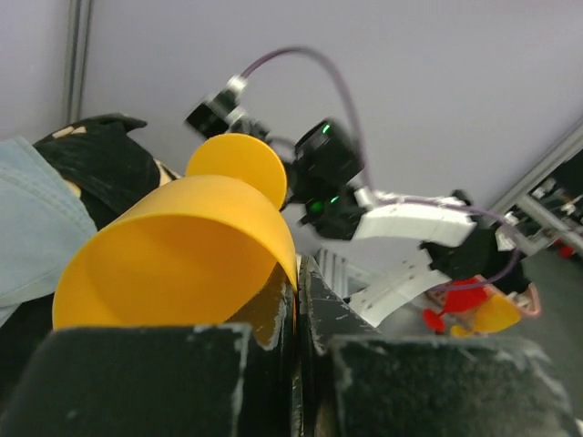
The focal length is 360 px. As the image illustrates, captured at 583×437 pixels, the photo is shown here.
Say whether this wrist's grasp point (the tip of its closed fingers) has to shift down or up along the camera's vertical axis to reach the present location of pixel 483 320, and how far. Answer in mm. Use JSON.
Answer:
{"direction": "down", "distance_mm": 267}

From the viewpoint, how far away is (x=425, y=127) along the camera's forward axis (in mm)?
790

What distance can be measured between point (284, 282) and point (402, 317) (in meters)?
0.975

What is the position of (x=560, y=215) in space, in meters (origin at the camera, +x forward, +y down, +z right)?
(0.969, -0.010, 0.728)

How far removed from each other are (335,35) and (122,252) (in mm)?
689

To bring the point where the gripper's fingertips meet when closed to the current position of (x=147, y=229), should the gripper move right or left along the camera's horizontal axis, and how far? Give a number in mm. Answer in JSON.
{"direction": "left", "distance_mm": 66}

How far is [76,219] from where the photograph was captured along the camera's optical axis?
0.487 m

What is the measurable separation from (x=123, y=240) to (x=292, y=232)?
873mm

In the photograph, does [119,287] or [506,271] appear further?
[506,271]

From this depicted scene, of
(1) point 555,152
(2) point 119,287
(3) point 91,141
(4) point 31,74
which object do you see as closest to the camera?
(2) point 119,287

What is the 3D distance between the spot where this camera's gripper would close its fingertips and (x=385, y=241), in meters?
0.893

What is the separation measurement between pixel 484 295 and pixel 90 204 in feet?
3.082

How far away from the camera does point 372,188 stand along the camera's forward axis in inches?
35.45

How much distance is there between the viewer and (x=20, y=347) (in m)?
0.402

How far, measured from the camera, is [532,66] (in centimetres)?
69.2

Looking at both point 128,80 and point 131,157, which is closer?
point 131,157

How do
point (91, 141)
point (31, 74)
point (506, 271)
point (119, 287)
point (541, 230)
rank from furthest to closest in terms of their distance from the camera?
point (541, 230) → point (31, 74) → point (91, 141) → point (506, 271) → point (119, 287)

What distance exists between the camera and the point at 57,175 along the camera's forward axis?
520 millimetres

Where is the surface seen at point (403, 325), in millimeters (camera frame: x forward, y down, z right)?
(982, 295, 296)

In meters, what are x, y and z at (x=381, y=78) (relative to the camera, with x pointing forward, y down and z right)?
(0.741, -0.293, 0.178)

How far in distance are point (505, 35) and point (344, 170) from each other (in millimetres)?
508

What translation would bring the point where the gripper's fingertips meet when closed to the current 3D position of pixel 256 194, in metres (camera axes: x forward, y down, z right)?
(-0.003, -0.029, -0.017)

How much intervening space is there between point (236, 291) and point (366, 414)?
0.502 feet

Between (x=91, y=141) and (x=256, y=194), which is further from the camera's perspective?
(x=91, y=141)

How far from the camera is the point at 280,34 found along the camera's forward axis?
2.337 ft

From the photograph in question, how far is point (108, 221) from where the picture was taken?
548 mm

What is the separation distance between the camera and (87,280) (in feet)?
0.422
